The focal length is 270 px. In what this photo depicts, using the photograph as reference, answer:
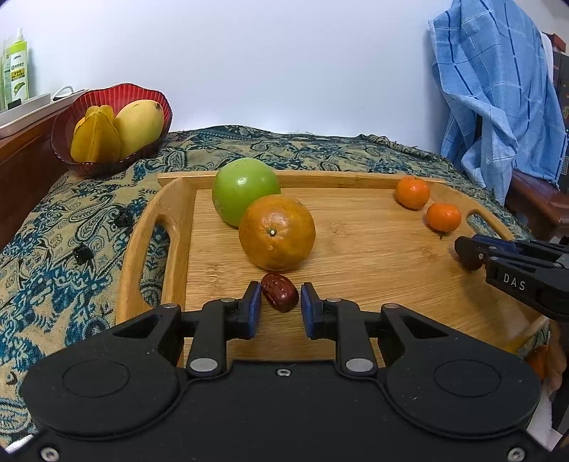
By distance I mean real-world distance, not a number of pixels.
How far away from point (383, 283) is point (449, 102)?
716 mm

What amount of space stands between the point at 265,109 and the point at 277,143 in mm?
184

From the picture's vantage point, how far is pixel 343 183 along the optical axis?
0.307 m

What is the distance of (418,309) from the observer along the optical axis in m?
0.177

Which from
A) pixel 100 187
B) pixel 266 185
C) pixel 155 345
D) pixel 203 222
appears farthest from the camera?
pixel 100 187

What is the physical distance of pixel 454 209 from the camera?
0.242m

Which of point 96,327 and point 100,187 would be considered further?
point 100,187

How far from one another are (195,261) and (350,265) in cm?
12.3

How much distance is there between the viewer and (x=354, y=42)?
0.522 m

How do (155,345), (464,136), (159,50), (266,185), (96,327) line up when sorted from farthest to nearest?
(464,136) > (159,50) > (266,185) > (96,327) > (155,345)

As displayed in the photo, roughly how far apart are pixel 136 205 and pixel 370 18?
65.8cm

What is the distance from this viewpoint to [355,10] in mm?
470

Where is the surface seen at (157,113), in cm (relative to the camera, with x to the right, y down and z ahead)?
(-18.5, -16.3, 33.5)

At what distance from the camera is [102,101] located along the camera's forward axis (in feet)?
1.279

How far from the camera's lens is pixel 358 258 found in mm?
217

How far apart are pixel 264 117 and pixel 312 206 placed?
41.9 cm

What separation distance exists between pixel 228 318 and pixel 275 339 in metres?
0.068

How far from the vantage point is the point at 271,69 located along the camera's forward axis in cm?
53.9

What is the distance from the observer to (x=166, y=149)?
1.204 feet

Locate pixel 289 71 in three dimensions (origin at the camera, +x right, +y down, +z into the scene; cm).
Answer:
(1.5, -35.6, 54.9)

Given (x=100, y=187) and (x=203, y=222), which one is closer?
(x=203, y=222)

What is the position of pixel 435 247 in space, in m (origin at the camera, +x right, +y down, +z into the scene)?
(0.155, 0.024, 0.239)

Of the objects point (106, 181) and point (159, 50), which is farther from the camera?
point (159, 50)
